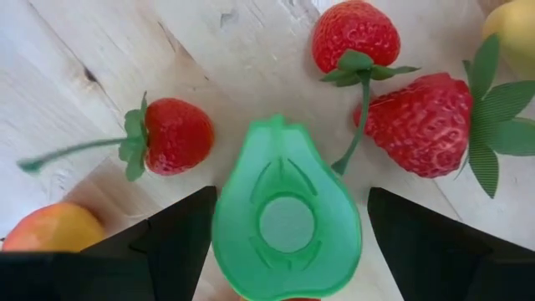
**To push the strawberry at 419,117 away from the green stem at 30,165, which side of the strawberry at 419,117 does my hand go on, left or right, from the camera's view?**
Left.

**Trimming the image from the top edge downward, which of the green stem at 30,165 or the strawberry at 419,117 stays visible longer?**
The green stem.

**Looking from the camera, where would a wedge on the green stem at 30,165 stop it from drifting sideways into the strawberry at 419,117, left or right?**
Right.

